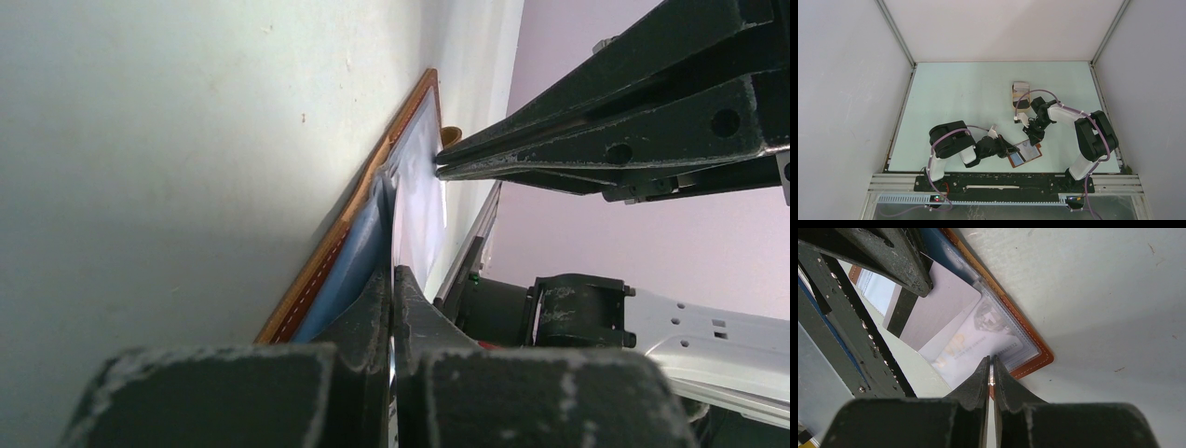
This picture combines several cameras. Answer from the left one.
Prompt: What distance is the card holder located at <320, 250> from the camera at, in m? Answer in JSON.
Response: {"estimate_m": 0.116}

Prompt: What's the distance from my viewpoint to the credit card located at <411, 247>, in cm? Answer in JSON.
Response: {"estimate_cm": 17.6}

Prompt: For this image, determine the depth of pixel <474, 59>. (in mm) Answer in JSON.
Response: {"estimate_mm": 277}

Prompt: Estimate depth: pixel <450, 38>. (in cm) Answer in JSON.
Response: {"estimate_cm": 20.7}

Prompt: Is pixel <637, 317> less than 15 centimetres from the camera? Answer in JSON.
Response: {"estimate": false}

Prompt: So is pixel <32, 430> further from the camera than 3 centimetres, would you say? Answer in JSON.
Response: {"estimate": true}

